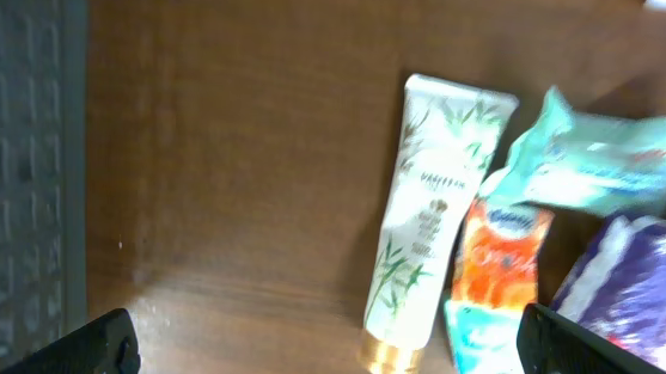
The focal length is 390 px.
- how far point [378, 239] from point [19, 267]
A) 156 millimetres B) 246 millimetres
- B) 246 millimetres
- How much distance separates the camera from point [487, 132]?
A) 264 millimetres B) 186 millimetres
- A) 264 millimetres
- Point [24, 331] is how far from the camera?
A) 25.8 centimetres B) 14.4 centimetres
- A) 25.8 centimetres
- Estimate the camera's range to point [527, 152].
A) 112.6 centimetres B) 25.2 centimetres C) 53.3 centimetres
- B) 25.2 centimetres
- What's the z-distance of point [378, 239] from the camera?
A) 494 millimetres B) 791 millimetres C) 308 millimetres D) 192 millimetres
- C) 308 millimetres
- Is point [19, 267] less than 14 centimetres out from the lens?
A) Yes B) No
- B) No
